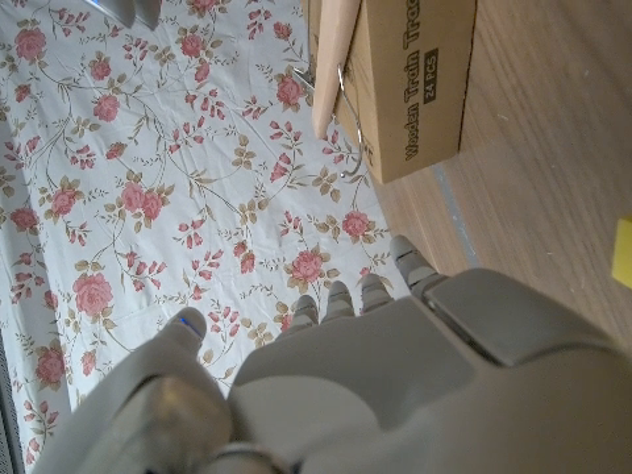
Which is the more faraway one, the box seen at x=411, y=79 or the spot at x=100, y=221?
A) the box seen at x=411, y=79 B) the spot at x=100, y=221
B)
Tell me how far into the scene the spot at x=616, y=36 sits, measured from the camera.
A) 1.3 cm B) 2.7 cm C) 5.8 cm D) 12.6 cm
D)
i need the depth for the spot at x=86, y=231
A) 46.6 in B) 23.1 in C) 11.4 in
B)
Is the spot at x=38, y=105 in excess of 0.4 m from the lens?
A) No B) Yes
B)
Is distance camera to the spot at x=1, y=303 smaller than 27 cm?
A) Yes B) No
B)
